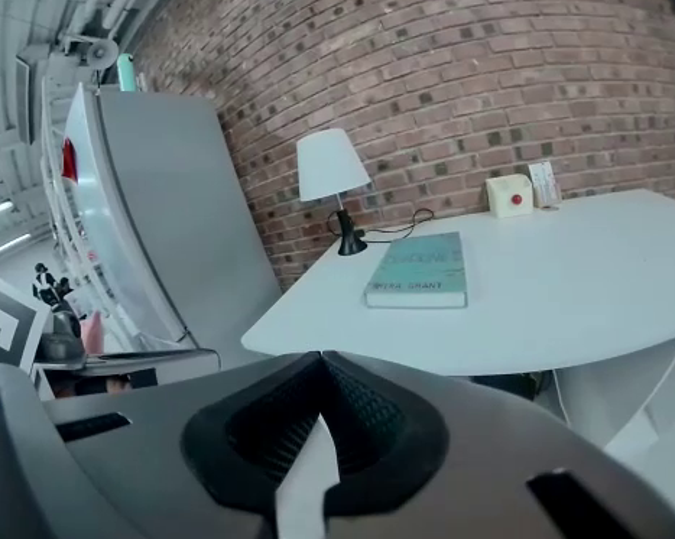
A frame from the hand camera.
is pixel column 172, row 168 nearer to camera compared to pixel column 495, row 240 No
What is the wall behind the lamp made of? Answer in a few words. Reddish-brown bricks
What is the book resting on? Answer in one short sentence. The book is resting on a white table.
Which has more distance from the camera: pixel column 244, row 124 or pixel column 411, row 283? pixel column 244, row 124
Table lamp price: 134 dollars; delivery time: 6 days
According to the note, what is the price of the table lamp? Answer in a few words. 134 dollars
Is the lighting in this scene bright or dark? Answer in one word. Bright
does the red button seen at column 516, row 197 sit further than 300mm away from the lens Yes
